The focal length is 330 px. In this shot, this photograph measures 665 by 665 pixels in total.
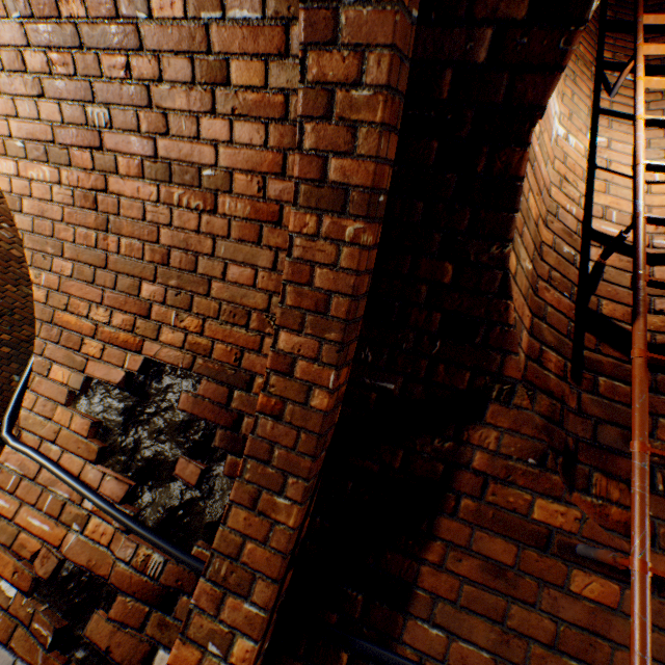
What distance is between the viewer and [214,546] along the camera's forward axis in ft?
3.92

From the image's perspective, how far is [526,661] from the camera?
1110 millimetres

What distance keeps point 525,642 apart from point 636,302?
1.23 m

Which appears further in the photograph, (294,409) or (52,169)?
(52,169)

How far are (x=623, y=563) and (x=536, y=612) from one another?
0.39 meters

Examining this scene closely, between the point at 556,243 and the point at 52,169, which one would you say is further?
the point at 52,169

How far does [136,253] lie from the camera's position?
164 cm

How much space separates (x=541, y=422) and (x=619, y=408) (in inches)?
15.0

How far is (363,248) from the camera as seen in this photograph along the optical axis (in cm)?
106

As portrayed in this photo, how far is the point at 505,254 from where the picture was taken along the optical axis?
1.12 m

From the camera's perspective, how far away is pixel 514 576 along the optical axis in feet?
3.84

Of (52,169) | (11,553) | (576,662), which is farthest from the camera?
(52,169)

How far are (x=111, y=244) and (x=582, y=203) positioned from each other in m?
2.37

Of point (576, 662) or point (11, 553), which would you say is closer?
point (576, 662)

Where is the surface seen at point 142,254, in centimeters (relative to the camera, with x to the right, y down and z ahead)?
(-93, -38, 163)

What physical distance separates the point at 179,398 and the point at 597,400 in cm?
176

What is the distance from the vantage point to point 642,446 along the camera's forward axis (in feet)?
3.22

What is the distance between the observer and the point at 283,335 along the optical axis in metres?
1.21

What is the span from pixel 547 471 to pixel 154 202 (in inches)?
77.2

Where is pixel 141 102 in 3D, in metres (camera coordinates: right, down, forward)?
(-0.80, -0.96, 1.39)

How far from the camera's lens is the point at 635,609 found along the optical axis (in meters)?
0.84

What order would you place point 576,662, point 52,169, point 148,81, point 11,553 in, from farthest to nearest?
point 52,169
point 11,553
point 148,81
point 576,662

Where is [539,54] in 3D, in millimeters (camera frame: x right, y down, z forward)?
(565, -757, 906)
